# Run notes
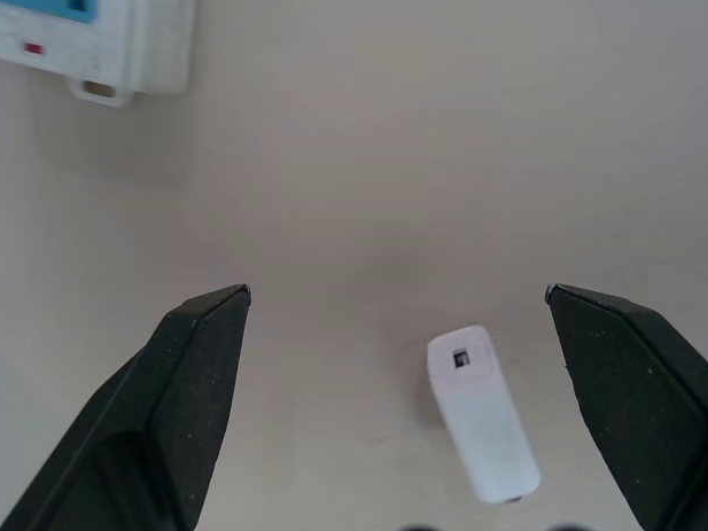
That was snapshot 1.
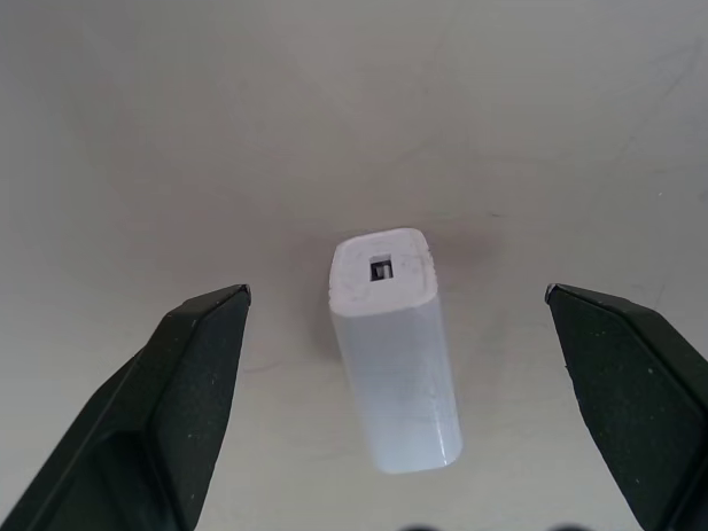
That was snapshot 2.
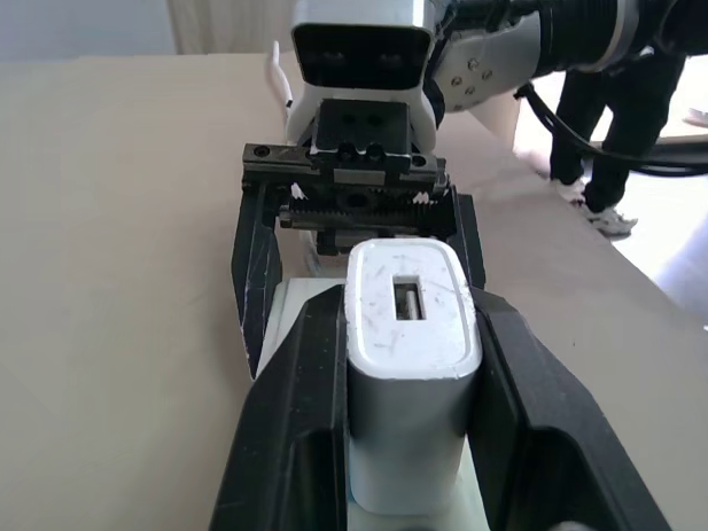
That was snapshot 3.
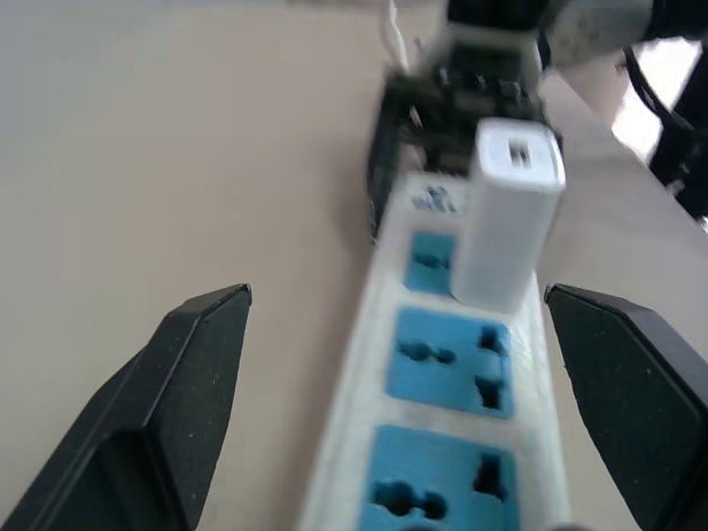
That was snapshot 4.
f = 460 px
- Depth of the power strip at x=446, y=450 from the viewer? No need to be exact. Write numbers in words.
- Eleven centimetres
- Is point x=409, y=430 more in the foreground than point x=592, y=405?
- No
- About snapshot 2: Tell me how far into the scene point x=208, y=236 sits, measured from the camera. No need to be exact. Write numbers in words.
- Eleven centimetres
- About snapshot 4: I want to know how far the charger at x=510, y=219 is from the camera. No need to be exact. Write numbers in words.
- Twelve centimetres
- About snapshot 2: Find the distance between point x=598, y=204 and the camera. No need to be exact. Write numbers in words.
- Eleven centimetres
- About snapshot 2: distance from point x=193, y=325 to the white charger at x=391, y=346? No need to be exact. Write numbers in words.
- Four centimetres
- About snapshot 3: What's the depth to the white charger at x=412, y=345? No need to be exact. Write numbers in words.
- Seven centimetres
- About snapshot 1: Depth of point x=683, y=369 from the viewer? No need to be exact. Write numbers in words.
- Six centimetres
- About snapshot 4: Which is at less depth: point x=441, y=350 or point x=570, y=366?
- Point x=570, y=366
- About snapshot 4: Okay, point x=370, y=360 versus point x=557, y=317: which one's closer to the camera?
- Point x=557, y=317
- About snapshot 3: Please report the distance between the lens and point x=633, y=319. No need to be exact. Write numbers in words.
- Twenty centimetres
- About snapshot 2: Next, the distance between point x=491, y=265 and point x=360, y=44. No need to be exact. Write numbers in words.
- Six centimetres
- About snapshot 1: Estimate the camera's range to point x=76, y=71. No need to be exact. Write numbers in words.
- Thirteen centimetres
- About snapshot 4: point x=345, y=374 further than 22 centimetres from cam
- No
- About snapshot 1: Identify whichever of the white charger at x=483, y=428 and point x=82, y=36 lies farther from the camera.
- The white charger at x=483, y=428
